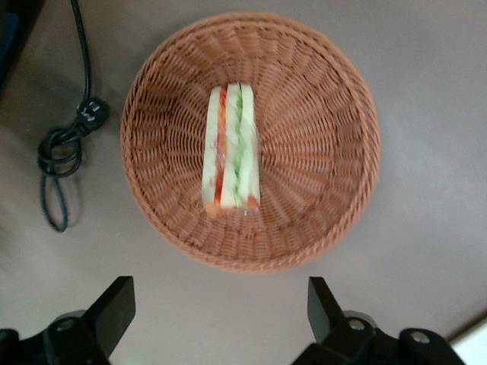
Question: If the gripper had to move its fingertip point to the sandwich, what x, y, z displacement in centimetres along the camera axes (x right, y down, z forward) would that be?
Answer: (-0.2, -9.0, 13.6)

